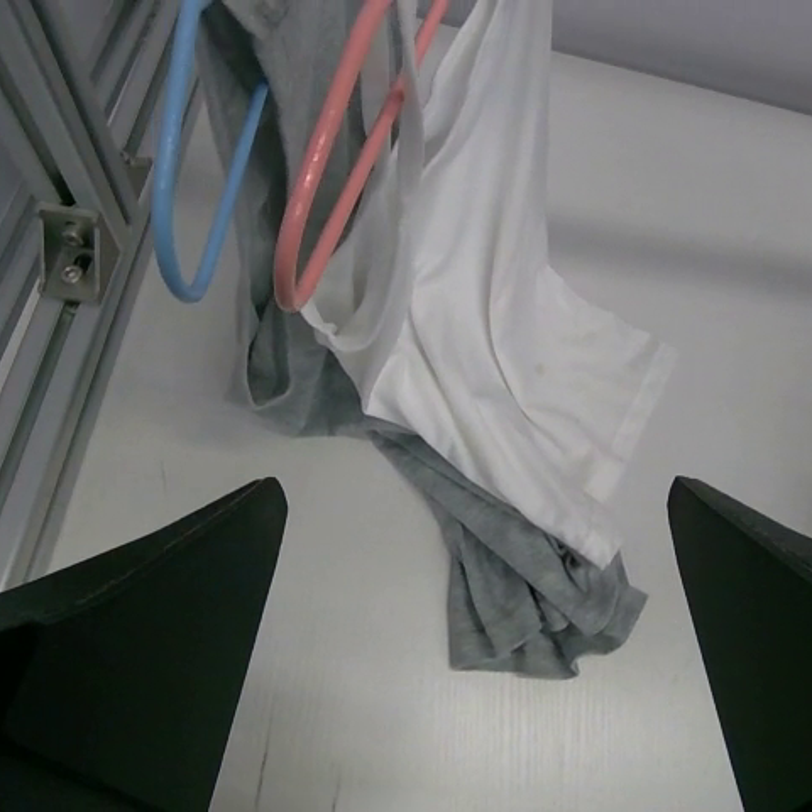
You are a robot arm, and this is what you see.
If this photo were printed and then turned round through a full circle, which side would the grey cloth at 533,608 be on, left or right?
Answer: Right.
Within the frame, could more equal-width items be lined up side by side to the right of the grey cloth at 533,608 than to its left?
Answer: No.
